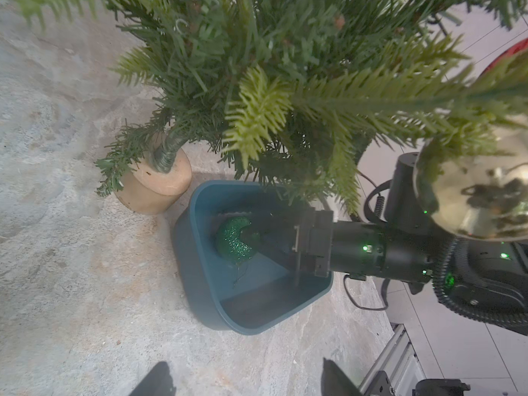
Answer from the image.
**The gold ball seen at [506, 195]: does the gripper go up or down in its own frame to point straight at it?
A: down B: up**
B: up

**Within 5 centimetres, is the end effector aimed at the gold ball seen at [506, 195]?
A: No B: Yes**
A: No

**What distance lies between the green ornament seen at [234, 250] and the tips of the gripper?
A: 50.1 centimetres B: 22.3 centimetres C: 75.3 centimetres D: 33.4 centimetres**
B: 22.3 centimetres

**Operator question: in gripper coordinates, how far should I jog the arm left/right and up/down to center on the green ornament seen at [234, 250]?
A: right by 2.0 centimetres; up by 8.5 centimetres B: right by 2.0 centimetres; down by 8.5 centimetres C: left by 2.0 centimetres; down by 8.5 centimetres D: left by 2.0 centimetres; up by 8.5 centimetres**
C: left by 2.0 centimetres; down by 8.5 centimetres

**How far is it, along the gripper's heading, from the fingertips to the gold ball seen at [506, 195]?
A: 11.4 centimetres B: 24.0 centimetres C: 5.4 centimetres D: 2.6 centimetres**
D: 2.6 centimetres

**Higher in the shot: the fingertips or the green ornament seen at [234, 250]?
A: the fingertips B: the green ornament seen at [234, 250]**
B: the green ornament seen at [234, 250]

